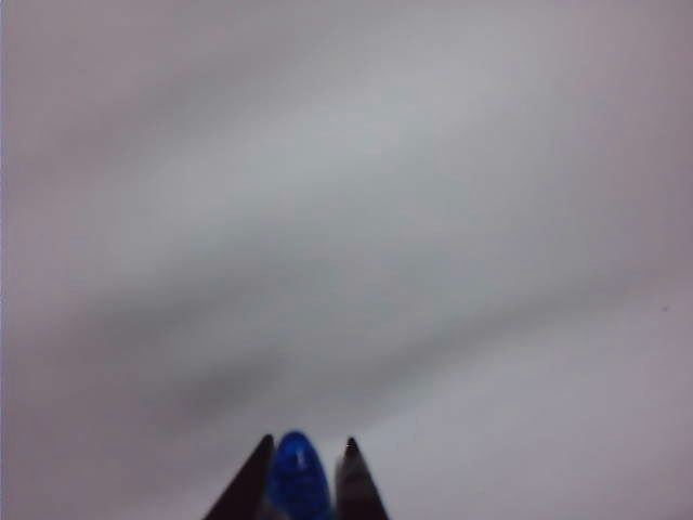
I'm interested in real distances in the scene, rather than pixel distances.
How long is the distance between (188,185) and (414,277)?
64 millimetres

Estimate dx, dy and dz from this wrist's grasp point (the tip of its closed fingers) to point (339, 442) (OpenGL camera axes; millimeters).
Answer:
(4, -17, -54)

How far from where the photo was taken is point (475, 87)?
12.3 cm

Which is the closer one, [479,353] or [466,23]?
[466,23]

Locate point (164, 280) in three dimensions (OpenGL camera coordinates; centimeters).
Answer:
(-4.9, -0.5, -12.6)

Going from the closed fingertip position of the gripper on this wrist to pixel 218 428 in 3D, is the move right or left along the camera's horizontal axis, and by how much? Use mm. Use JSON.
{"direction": "left", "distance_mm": 30}

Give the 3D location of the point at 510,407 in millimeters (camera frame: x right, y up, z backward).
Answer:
(49, -46, -156)

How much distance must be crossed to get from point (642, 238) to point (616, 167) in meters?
0.024

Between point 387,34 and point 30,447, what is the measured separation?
143 mm

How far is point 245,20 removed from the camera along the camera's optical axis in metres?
0.111

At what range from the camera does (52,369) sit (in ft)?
0.423

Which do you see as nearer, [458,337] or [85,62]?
[85,62]

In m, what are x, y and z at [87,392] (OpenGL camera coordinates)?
(-0.072, -0.035, -0.132)

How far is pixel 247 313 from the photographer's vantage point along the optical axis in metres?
0.132

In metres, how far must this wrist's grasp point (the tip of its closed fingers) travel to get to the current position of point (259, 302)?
0.049

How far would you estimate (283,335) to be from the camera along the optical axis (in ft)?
0.445

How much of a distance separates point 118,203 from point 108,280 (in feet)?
0.066

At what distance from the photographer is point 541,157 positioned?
0.131 m

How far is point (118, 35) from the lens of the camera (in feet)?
0.356

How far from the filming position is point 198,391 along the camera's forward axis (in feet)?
0.447

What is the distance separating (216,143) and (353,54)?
39 mm

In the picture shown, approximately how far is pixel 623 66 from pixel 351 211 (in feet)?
0.259

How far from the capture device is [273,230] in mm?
127

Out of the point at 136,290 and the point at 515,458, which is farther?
the point at 515,458

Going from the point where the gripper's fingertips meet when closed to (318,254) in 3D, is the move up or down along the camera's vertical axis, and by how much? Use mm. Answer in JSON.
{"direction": "up", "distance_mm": 40}
